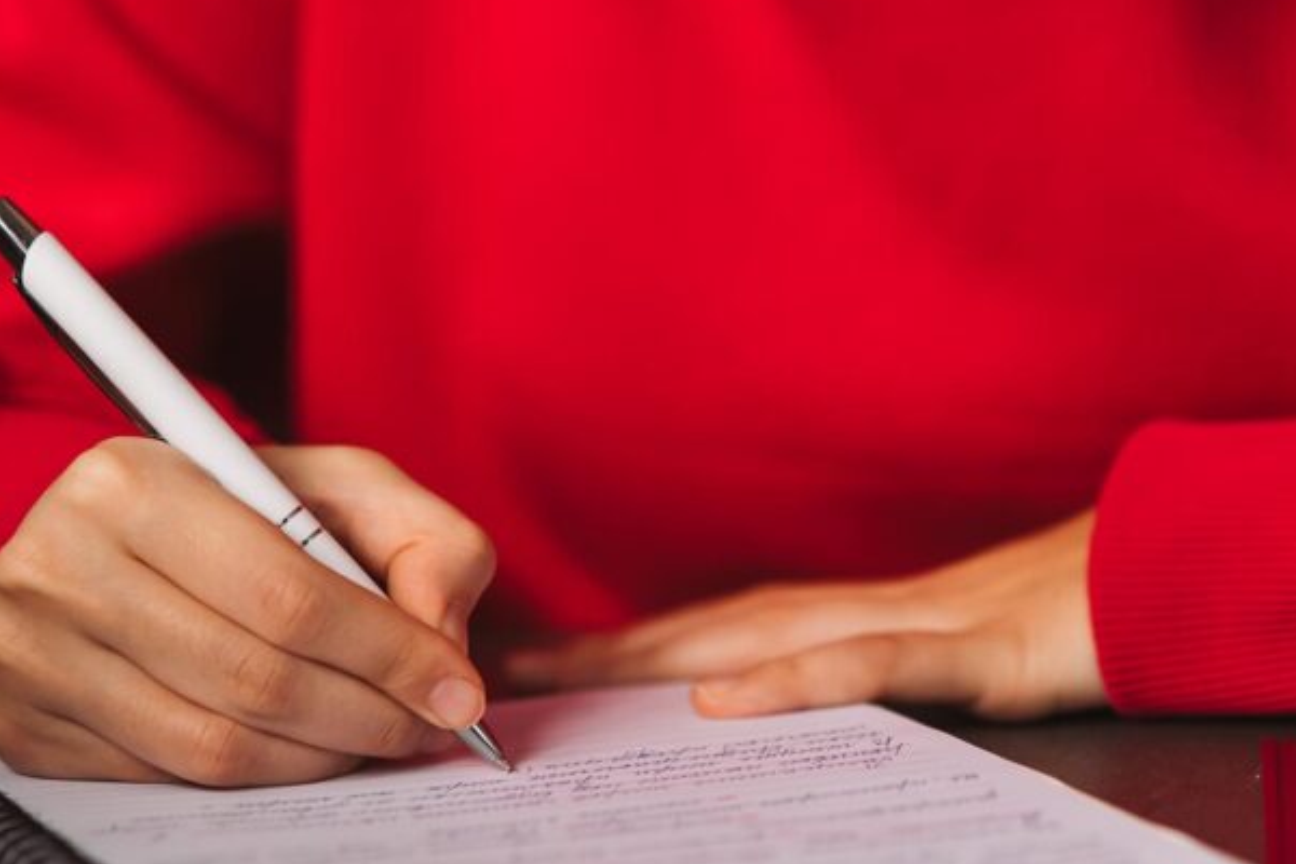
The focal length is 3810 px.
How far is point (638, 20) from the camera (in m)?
0.860
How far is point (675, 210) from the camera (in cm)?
85.6
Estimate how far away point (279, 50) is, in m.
0.907
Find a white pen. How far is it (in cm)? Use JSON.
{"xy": [165, 398], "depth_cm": 68.9}
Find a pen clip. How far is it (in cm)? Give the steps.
Location: (87, 363)
Edge pixels: (16, 277), (154, 437)
Apparent size = √((154 - 16)² + (437 - 277)²) = 211 px
True size ≈ 3.9 cm
Depth = focal length × true size / apparent size = 3810 × 3.9 / 211 = 70.4 cm
